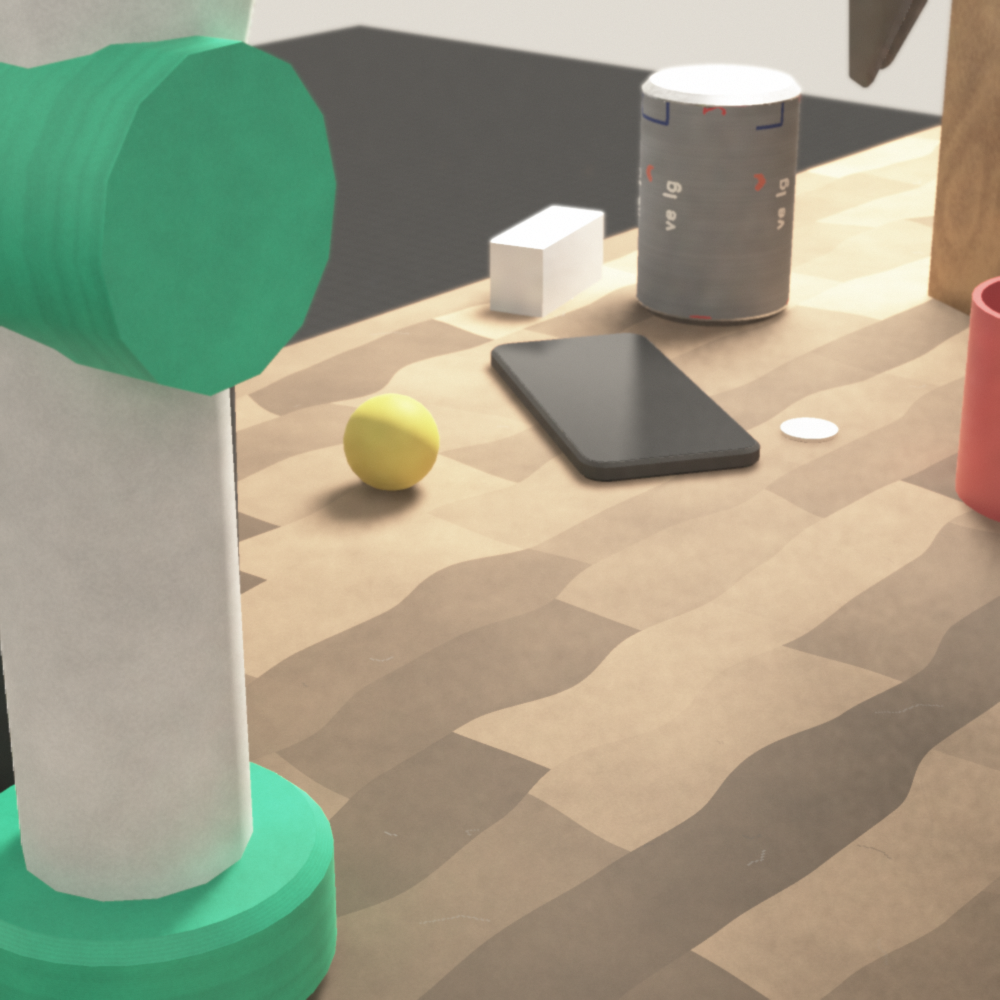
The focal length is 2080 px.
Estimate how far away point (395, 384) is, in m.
0.907
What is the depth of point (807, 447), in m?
0.837
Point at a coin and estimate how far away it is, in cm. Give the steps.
Location: (809, 430)
Edge pixels: (780, 430), (837, 430)
Span in the image = 837 − 780 = 57 px
Actual span ≈ 2.3 cm
Distance = focal length × actual span ÷ span in the image = 2080 × 2.3 ÷ 57 = 83.9 cm
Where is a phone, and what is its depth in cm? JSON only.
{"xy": [622, 408], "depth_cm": 85.5}
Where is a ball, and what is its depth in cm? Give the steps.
Location: (391, 442)
Edge pixels: (357, 408), (424, 475)
Span in the image = √((424 − 357)² + (475 − 408)²) = 95 px
Actual span ≈ 3.6 cm
Distance = focal length × actual span ÷ span in the image = 2080 × 3.6 ÷ 95 = 78.8 cm
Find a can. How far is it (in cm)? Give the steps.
Location: (717, 194)
Edge pixels: (715, 326), (721, 66)
Span in the image = √((721 − 715)² + (326 − 66)²) = 260 px
Actual span ≈ 12.4 cm
Distance = focal length × actual span ÷ span in the image = 2080 × 12.4 ÷ 260 = 99.2 cm
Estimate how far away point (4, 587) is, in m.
0.458
